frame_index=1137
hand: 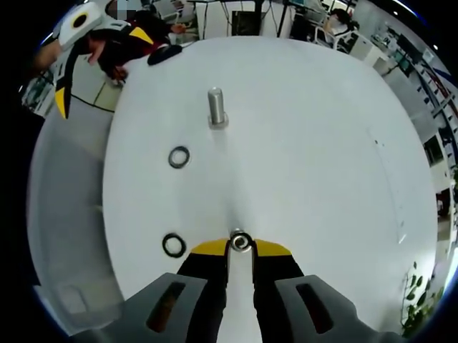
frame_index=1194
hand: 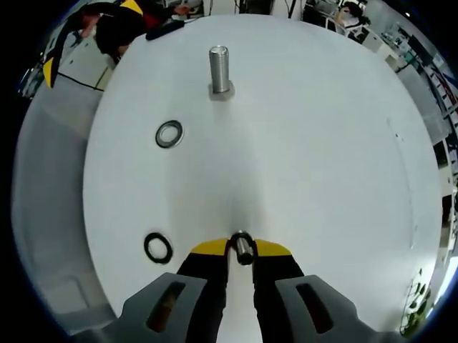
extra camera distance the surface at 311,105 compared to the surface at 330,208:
3.0 centimeters
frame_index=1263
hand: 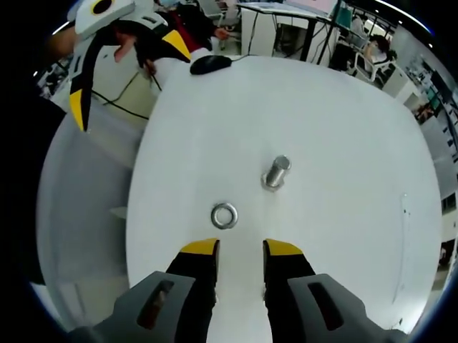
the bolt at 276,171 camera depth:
15.9 centimeters
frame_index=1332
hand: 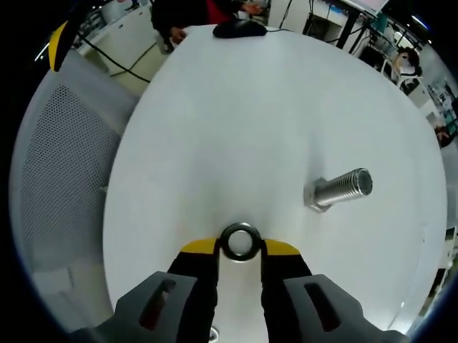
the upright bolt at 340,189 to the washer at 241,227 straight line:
8.1 centimeters
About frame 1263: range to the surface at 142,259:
17.3 centimeters
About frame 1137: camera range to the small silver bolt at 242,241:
12.1 centimeters
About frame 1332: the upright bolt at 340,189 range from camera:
8.1 centimeters
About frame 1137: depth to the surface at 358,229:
18.0 centimeters
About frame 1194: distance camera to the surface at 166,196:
14.1 centimeters
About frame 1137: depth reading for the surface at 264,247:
9.2 centimeters
